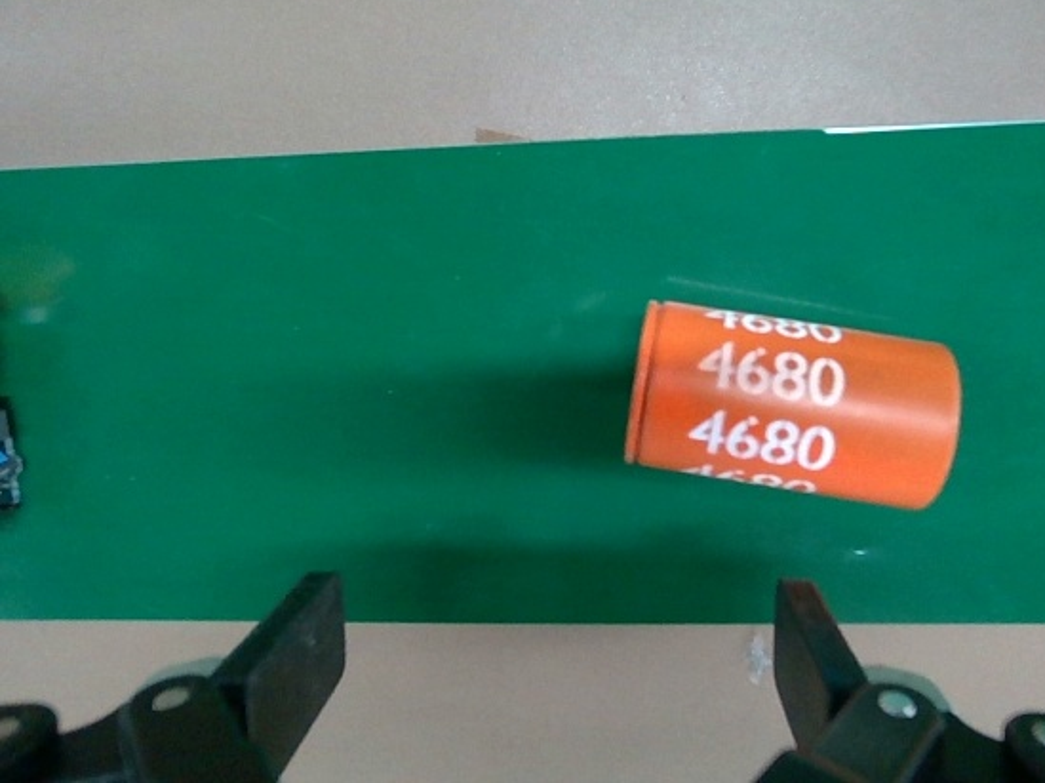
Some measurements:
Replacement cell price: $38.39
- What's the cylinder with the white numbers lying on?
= the green strip
- How long would the orange cylinder @ (x=794, y=406) be if I held it up to a ruler? Measure in mm. Number only.
= 79
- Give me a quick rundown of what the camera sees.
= An orange cylinder printed with 4680 in white lies on its side on a green strip, which runs across a beige surface. Two black gripper fingers show at the bottom, and a small dark object is cut off at the left edge.
- Determine the physical width of the orange cylinder @ (x=794, y=406). Measure in mm. Number only.
= 41
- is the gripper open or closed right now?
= open
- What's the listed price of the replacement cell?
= $38.39
